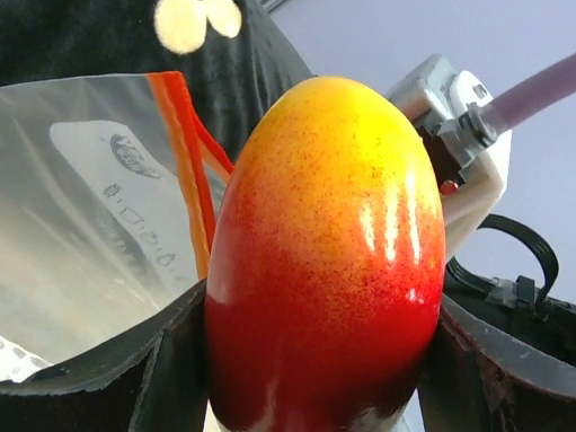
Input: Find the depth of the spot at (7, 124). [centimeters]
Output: 28.9 centimeters
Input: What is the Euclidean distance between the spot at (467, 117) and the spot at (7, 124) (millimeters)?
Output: 283 millimeters
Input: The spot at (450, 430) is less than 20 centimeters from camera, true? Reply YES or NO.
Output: YES
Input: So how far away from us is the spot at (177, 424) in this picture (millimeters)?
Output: 102 millimeters
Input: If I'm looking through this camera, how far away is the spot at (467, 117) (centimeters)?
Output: 12.5 centimeters
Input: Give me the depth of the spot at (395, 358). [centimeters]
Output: 9.3 centimeters
